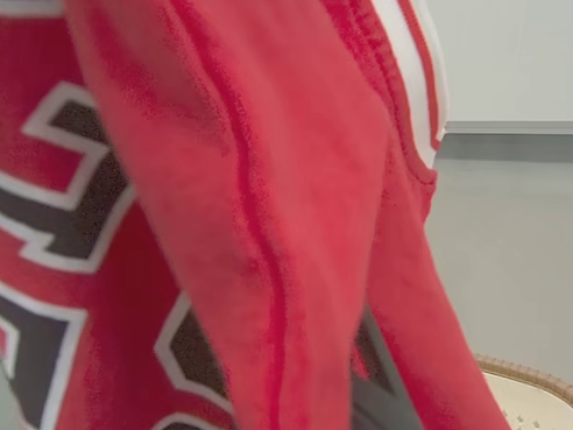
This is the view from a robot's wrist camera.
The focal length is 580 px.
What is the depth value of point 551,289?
25.3 inches
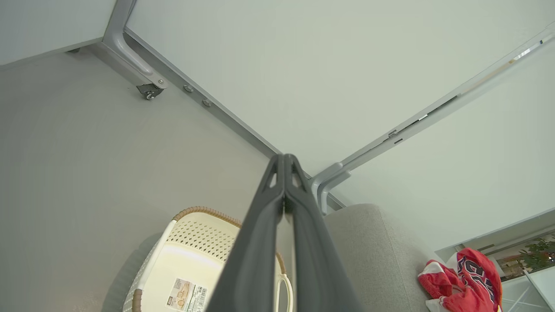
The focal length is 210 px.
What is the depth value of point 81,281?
14.0 inches
